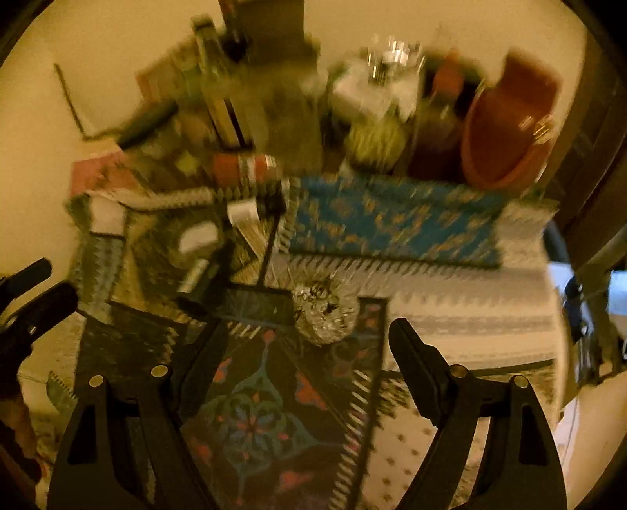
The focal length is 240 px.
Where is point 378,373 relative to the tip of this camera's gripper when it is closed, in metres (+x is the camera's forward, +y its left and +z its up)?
(0.054, -0.061, -0.060)

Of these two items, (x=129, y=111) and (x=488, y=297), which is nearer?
(x=488, y=297)

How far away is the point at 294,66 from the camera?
0.195 metres

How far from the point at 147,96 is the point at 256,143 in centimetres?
49.0

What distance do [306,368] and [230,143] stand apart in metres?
0.323

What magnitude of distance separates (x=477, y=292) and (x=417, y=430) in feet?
0.475

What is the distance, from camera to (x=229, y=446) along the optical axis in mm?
166

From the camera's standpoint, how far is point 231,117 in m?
0.288

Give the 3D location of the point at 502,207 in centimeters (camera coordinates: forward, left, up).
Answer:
(19.8, -21.8, 5.8)

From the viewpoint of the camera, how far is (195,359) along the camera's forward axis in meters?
0.078

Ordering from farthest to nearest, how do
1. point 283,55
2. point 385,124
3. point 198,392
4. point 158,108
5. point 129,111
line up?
point 129,111, point 385,124, point 158,108, point 283,55, point 198,392

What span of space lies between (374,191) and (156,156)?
26.3cm

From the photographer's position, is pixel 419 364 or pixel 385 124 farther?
pixel 385 124

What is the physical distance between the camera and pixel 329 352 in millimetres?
199

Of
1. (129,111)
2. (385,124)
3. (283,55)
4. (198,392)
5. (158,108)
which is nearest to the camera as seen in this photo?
(198,392)

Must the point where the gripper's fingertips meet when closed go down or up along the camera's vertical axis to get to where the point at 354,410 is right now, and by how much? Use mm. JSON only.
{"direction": "down", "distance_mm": 89}

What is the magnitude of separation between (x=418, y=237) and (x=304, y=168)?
6.13 inches

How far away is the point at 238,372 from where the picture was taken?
20.0 centimetres

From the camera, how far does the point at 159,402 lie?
0.181 ft

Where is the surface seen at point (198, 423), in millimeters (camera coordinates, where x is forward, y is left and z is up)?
(179, 105, -159)

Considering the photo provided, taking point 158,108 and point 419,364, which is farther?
point 158,108

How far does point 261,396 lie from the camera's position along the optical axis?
7.38 inches

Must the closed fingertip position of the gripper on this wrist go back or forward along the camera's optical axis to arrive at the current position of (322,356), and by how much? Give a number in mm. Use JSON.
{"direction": "forward", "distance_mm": 69}

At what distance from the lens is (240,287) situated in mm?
242

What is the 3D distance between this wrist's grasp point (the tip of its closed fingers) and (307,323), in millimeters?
53

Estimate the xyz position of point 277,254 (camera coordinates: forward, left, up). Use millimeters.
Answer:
(253, 30, 6)

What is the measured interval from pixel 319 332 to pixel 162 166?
10.75 inches
